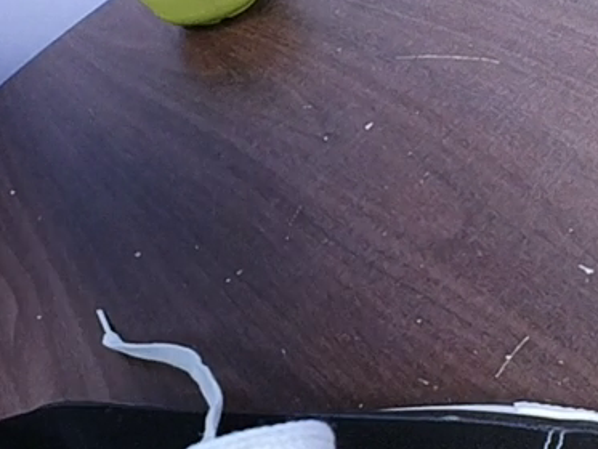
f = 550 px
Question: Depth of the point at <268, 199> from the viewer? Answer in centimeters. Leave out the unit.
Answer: 24.8

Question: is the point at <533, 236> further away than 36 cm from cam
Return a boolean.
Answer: false

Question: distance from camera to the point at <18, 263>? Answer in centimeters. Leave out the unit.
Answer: 28.1

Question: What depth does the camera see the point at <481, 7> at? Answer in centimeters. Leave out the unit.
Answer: 29.3

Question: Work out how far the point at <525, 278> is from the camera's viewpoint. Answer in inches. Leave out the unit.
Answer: 7.3

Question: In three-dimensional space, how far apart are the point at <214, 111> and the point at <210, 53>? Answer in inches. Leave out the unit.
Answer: 2.6

